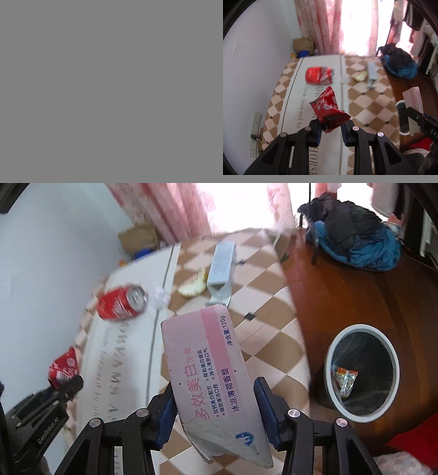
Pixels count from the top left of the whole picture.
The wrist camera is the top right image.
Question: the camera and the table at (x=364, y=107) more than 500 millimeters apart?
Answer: No.

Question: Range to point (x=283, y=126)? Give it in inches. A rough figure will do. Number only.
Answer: 10

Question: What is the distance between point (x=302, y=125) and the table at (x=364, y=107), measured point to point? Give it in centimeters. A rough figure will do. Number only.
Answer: 22

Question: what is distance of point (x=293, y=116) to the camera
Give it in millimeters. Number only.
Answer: 282

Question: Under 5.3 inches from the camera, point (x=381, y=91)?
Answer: No.

